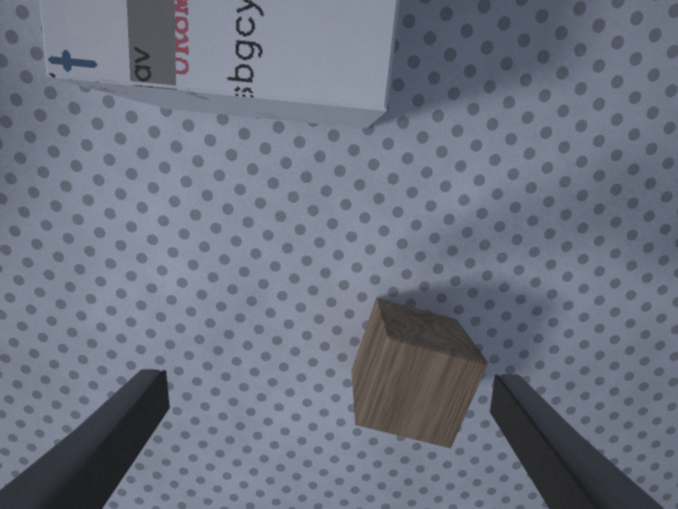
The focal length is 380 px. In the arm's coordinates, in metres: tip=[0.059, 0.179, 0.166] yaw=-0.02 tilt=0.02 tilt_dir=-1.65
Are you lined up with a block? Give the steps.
Block: at (414, 373)
Going straight down, the gripper lands at: (333, 292)
Gap right in the image ~ 0.027 m
Gap up in the image ~ -0.014 m
Image right, in the arm's axes = (cos(yaw), sin(yaw)) = (cos(-0.02), sin(-0.02)) = (1.000, -0.020)
Image up, in the arm's axes = (-sin(yaw), cos(yaw)) = (0.020, 1.000)
Move = gap right * image right + gap up * image up = 0.027 * (1.000, -0.020) + (-0.014) * (0.020, 1.000) = (0.027, -0.015) m
Target = tip + move = (0.059, 0.179) + (0.027, -0.015) = (0.086, 0.164) m
Distance to move = sqrt(0.027**2 + (-0.015)**2) = 0.031 m
Lined up (within 0.02 m)? 0.031 >= 0.02, so no
